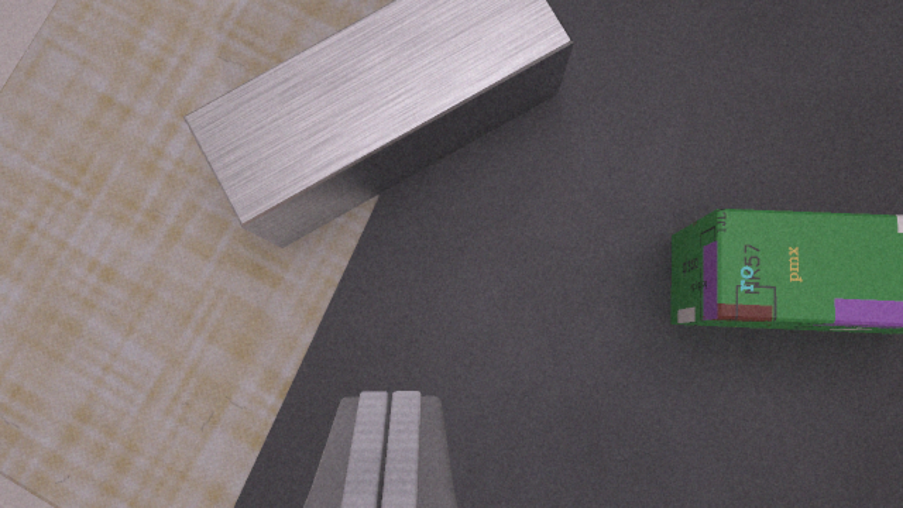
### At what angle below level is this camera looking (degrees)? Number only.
83

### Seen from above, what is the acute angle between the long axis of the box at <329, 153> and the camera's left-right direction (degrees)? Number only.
29

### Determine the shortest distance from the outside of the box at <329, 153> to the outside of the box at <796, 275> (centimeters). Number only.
6.2

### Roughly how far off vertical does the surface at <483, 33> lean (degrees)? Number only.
90

